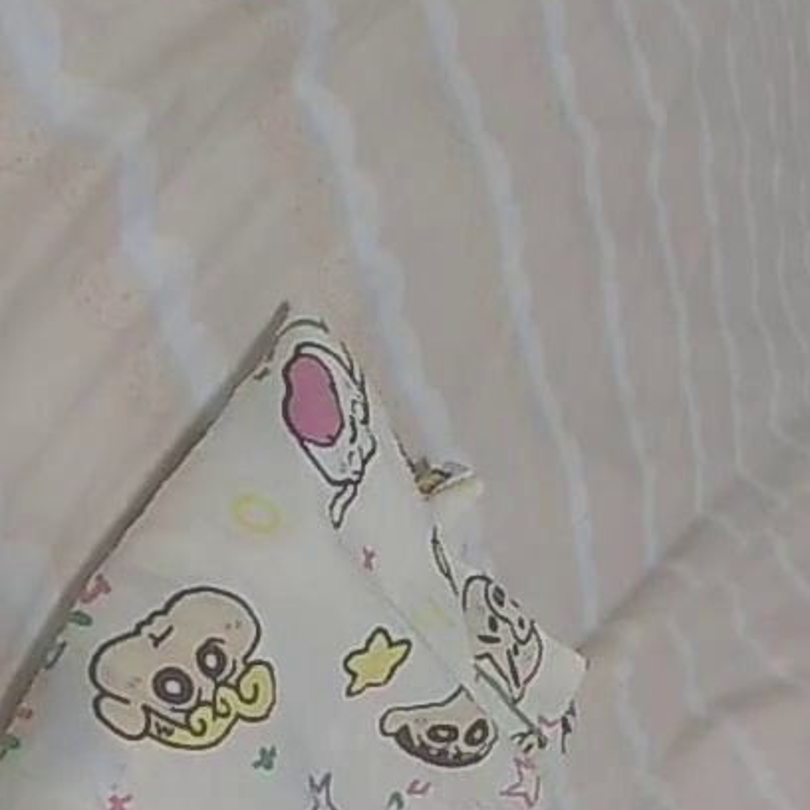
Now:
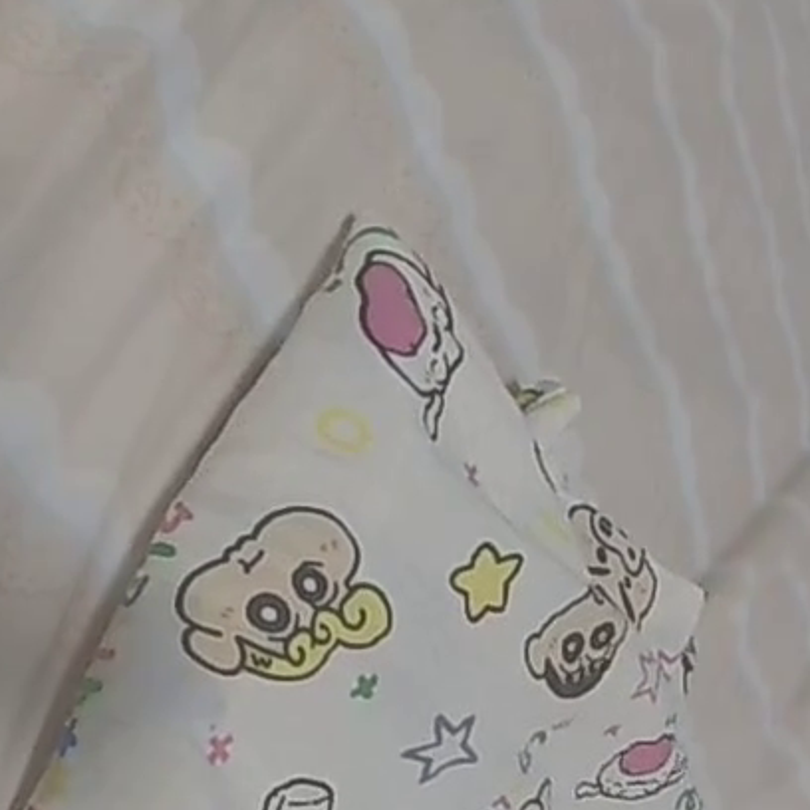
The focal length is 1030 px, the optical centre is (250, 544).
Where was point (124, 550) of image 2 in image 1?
[46, 619]
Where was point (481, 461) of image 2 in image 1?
[379, 548]
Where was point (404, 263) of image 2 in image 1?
[329, 354]
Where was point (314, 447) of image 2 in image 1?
[227, 529]
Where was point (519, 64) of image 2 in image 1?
[456, 159]
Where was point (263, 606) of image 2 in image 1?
[168, 679]
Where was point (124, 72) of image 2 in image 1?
[87, 171]
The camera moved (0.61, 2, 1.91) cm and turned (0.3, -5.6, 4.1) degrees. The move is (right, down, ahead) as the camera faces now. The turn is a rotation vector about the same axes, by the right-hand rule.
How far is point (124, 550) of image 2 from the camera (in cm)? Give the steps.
Match in image 1: (46, 619)
Lens distortion: small
Corrected for the turn = (46, 619) rotated by (-0.3, 5.6, -4.1) degrees = (155, 634)
Parallax in y = 634 - 550 = 84 px
Pixels from centre = 634 - 544 = 90 px
Depth = (focal length * move down - pixels from centre * move ahead) / parallax = (1030 * 2 - 90 * 1.91) / 84 = (2060 - 171.9) / 84 = 1888.1 / 84 = 22.5 cm
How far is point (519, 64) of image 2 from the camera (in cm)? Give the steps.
Match in image 1: (456, 159)
Lens distortion: too large to triangulate
Depth by eye ~ 31.4 cm
